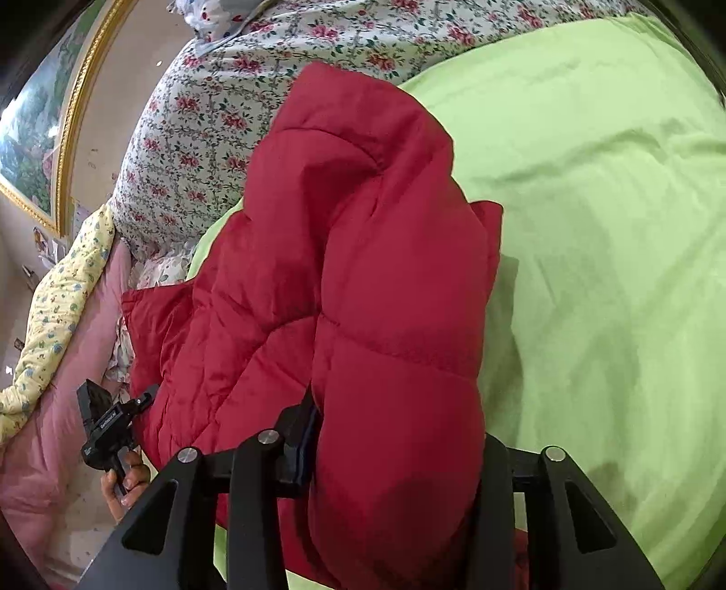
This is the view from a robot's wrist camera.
the surface at 411,320 z-depth:
77 millimetres
nearer item, the surface at 239,453 vs the surface at 141,226:
the surface at 239,453
the surface at 373,486 distance to camera:
61 millimetres
measured depth of the surface at 596,383:
101 millimetres
the surface at 269,392 depth from viewpoint:
140 millimetres
distance camera to the surface at 389,292:
81 millimetres
